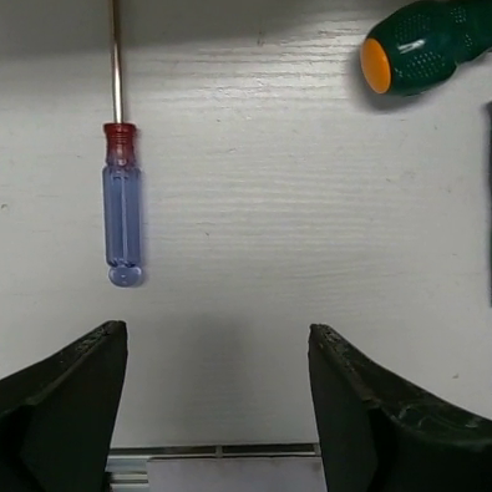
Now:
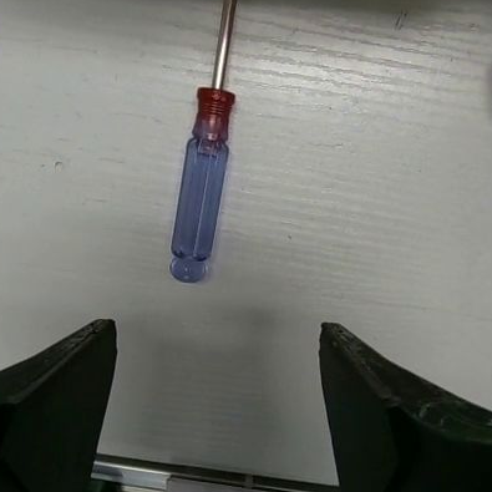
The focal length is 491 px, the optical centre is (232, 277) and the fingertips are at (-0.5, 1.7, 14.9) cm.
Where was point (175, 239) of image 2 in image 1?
[108, 252]
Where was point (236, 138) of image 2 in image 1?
[145, 159]
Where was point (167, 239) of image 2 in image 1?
[103, 253]
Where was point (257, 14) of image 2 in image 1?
[141, 55]
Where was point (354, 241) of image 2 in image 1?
[262, 228]
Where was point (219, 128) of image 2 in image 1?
[127, 154]
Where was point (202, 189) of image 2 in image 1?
[121, 207]
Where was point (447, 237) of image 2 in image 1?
[341, 210]
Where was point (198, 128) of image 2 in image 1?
[110, 157]
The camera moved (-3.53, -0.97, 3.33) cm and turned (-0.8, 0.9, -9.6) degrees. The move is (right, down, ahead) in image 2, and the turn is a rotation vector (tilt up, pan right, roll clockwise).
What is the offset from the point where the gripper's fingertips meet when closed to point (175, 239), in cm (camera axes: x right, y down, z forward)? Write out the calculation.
Same point in image 1: (108, 252)
Lens distortion: small
With the camera's turn undone = (108, 252) rotated by (0.8, -0.9, 9.6) degrees = (106, 224)
Disparity in x = 106 - 175 = -69 px
Pixels from centre = 106 - 232 = -126 px
Depth = (focal length * move right - pixels from centre * move ahead) / disparity = (491 * (-3.53) - (-126) * 3.33) / (-69) = (-1733.23 - (-419.58)) / (-69) = -1313.65 / (-69) = 19.0 cm
Right of the camera = (x - centre x) * depth / focal length = (175 - 232) * 19.0 / 491 = -2.2 cm
Down from the camera = (y - centre y) * depth / focal length = (239 - 277) * 19.0 / 491 = -1.5 cm
Offset = (right, down, depth) - fingertips = (-2.2, -1.5, 19.0) - (-0.5, 1.7, 14.9) = (-1.7, -3.2, 4.1) cm
Would closing now pinch that exact spot? no
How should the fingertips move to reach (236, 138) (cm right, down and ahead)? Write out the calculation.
Same point in image 1: (145, 159)
Lens distortion: small
With the camera's turn undone = (145, 159) rotated by (0.8, -0.9, 9.6) degrees = (158, 138)
Disparity in x = 158 - 236 = -78 px
Pixels from centre = 158 - 232 = -74 px
Depth = (focal length * move right - pixels from centre * move ahead) / disparity = (491 * (-3.53) - (-74) * 3.33) / (-78) = (-1733.23 - (-246.42)) / (-78) = -1486.81 / (-78) = 19.1 cm
Right of the camera = (x - centre x) * depth / focal length = (236 - 232) * 19.1 / 491 = 0.2 cm
Down from the camera = (y - centre y) * depth / focal length = (138 - 277) * 19.1 / 491 = -5.4 cm
Offset = (right, down, depth) - fingertips = (0.2, -5.4, 19.1) - (-0.5, 1.7, 14.9) = (0.7, -7.1, 4.2) cm
Would closing now pinch that exact spot? no
